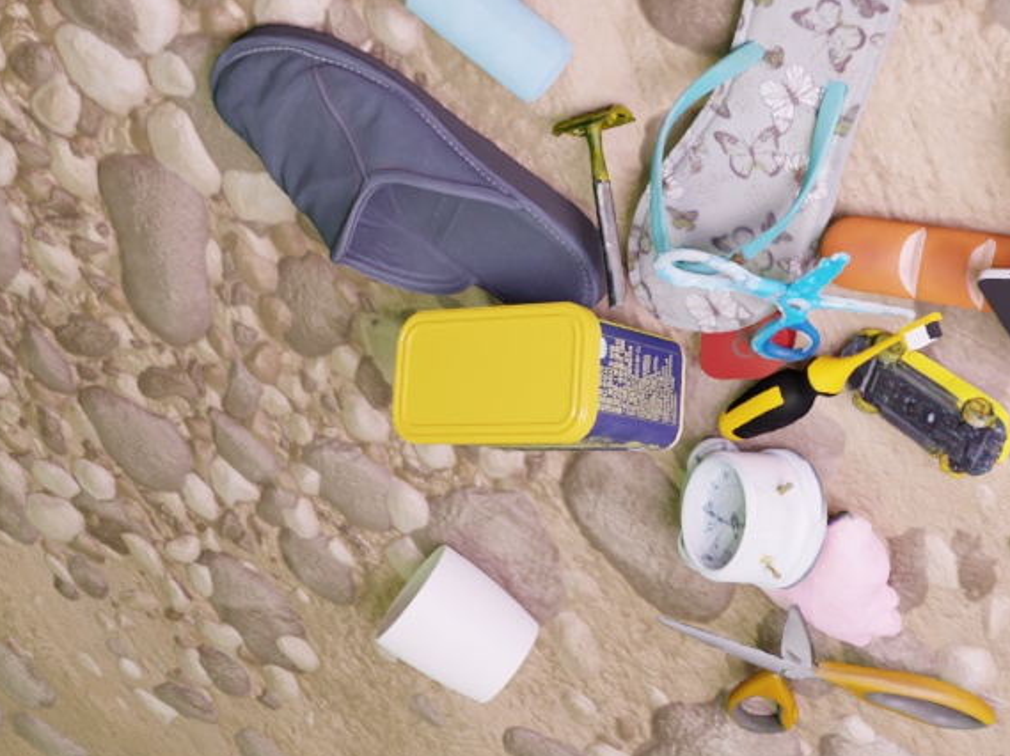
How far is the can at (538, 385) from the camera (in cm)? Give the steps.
Opposite edges: (391, 375), (684, 375)
True span across the line of sight ≈ 16.8 cm
Apparent span = 684 - 391 = 293 px
Focal length ≈ 1630 px
Depth = focal length * true span / apparent span = 1630 * 16.8 / 293 = 93.5 cm
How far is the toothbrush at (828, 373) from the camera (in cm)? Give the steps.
Opposite edges: (716, 428), (939, 327)
True span across the line of sight ≈ 13.4 cm
Apparent span = sqrt((939 - 716)^2 + (428 - 327)^2) = 245 px
Depth = focal length * true span / apparent span = 1630 * 13.4 / 245 = 89.2 cm
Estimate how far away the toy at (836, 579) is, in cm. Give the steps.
Opposite edges: (818, 555), (902, 629)
True span across the line of sight ≈ 6.7 cm
Apparent span = sqrt((902 - 818)^2 + (629 - 555)^2) = 112 px
Depth = focal length * true span / apparent span = 1630 * 6.7 / 112 = 97.5 cm
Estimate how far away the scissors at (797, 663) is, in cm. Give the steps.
Opposite edges: (659, 618), (994, 722)
True span across the line of sight ≈ 22.2 cm
Apparent span = sqrt((994 - 659)^2 + (722 - 618)^2) = 351 px
Depth = focal length * true span / apparent span = 1630 * 22.2 / 351 = 103.1 cm
